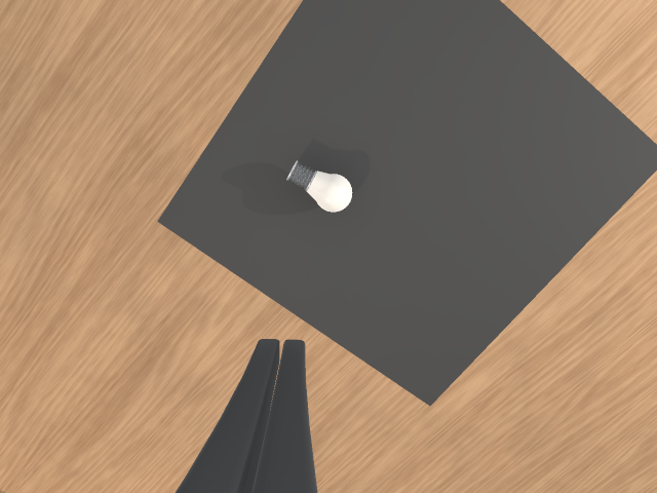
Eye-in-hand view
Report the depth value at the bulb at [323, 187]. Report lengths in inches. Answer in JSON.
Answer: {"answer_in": 12.5}
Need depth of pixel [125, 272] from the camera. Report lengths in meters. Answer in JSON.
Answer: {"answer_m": 0.363}
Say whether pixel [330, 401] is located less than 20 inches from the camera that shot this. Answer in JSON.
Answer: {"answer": true}
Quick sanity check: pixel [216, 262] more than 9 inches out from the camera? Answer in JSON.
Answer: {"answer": true}
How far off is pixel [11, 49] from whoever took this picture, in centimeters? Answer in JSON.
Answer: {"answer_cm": 31.5}
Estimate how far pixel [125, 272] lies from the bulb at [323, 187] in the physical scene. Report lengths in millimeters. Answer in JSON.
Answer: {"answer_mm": 180}
